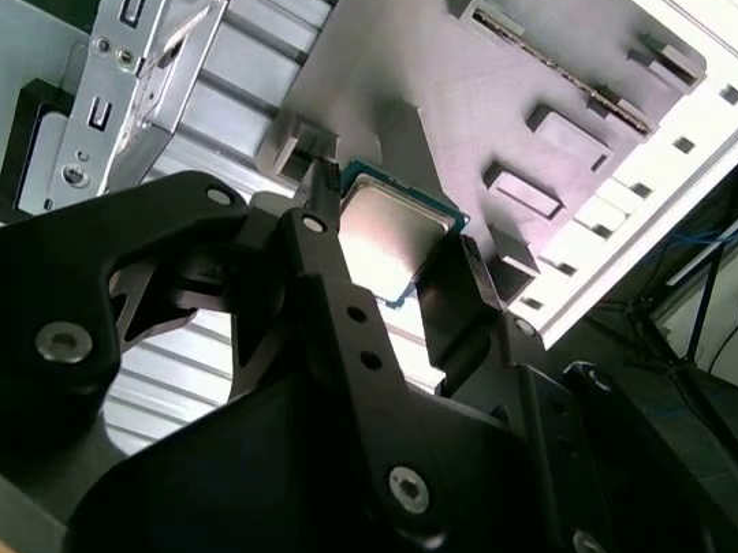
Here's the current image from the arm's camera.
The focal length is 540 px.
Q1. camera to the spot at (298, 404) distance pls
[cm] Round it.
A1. 8 cm

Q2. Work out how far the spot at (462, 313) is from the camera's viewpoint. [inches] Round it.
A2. 5 in

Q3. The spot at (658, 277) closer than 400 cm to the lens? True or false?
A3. True

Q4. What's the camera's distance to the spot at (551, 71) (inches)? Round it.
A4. 13 in

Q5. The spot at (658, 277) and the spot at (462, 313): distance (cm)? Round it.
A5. 147 cm

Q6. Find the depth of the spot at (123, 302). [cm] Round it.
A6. 9 cm

